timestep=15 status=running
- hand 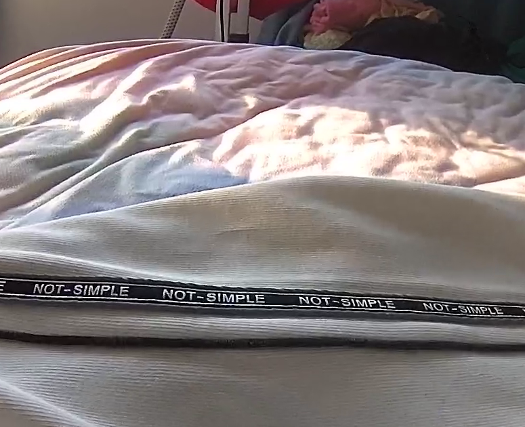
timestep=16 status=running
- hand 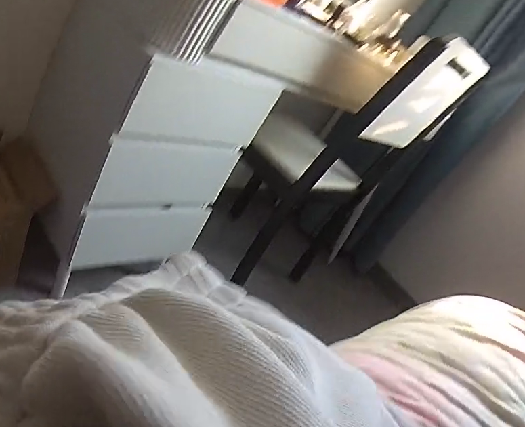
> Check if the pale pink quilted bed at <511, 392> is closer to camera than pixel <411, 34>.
yes
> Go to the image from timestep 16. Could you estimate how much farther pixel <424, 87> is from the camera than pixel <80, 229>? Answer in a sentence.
The front-to-back separation from pixel <80, 229> back to pixel <424, 87> is 18.1 centimetres.
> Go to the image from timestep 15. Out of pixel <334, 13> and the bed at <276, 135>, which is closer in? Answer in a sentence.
Of pixel <334, 13> and the bed at <276, 135>, the camera is closer to the bed at <276, 135>.
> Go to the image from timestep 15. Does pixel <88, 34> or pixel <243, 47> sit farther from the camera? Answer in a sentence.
For pixel <88, 34> versus pixel <243, 47>, the deeper object is pixel <88, 34>.
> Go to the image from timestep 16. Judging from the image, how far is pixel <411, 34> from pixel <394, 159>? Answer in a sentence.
The distance from pixel <411, 34> to pixel <394, 159> is 62.7 centimetres.
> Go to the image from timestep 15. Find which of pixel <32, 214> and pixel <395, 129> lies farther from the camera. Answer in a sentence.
Between pixel <395, 129> and pixel <32, 214>, the one that lies farther from the camera is pixel <395, 129>.
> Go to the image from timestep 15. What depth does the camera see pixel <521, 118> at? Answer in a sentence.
The picture puts pixel <521, 118> at a depth of 57.9 centimetres.
